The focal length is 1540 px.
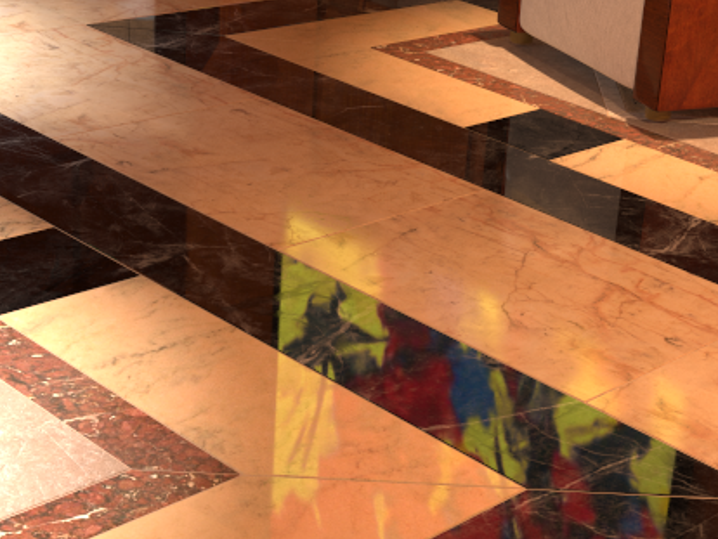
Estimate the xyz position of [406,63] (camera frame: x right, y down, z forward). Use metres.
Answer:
(0.11, -0.49, 3.61)

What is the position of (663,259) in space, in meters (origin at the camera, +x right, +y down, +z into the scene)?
(0.52, -0.02, 2.60)

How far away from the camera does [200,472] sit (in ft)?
6.28

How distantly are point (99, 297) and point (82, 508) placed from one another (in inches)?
22.7

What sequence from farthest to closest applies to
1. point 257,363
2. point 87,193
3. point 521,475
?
point 87,193, point 257,363, point 521,475

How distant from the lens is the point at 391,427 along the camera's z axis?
2028 mm

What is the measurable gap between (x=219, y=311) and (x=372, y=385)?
0.31 meters

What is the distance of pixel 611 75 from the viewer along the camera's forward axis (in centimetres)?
340

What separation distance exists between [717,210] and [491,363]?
820 millimetres

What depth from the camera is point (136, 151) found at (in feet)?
9.66

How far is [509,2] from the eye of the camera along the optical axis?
377 centimetres

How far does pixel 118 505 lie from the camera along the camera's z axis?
1.84m

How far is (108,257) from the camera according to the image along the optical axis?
8.16 feet

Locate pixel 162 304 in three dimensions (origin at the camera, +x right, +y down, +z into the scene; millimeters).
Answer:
(-288, 50, 2339)

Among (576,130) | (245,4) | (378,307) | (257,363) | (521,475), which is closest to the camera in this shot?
(521,475)

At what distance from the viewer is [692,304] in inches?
95.7

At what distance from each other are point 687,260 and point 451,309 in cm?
48

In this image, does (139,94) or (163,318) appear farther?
(139,94)

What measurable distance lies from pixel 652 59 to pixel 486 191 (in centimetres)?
62

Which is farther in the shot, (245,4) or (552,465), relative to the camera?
(245,4)

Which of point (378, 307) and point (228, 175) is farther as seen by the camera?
point (228, 175)

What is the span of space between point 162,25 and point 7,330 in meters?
1.68

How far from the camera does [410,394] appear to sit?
6.93 ft
